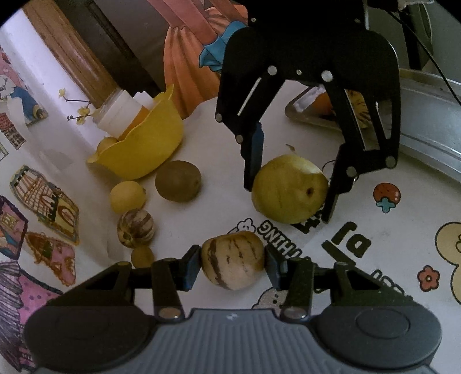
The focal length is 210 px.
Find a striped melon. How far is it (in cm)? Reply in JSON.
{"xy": [232, 259], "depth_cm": 13.5}
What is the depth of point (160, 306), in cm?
6.3
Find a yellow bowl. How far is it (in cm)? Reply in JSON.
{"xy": [147, 146], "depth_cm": 33.2}
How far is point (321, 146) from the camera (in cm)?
21.9
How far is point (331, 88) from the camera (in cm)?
10.5
